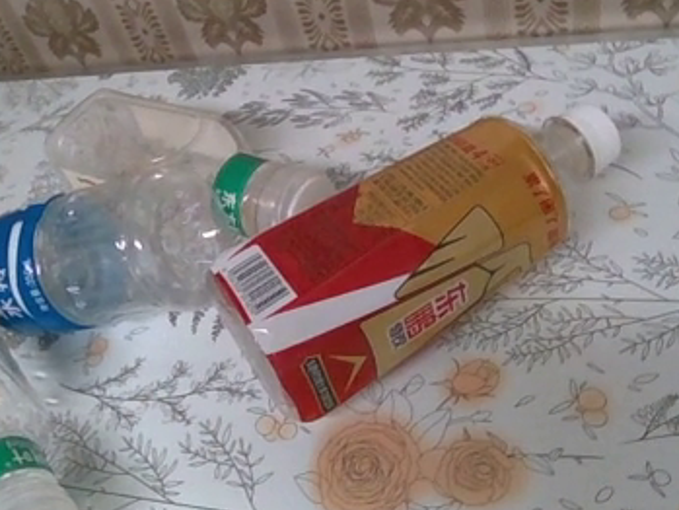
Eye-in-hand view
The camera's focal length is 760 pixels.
[INFO] measured distance the red-labelled bottle seen at (409, 265) to the point at (508, 143): 0.066 m
[INFO] measured distance the point at (181, 49) to the point at (283, 152): 0.179 m
[INFO] measured distance the point at (211, 36) to the point at (49, 172): 0.156 m
[INFO] measured distance the point at (104, 322) to the point at (156, 71): 0.235 m
[INFO] depth at the red-labelled bottle seen at (409, 265): 0.286 m
[INFO] estimated depth of the point at (181, 49): 0.562 m
[INFO] nearest pick (the point at (49, 172), the point at (104, 322)): The point at (104, 322)
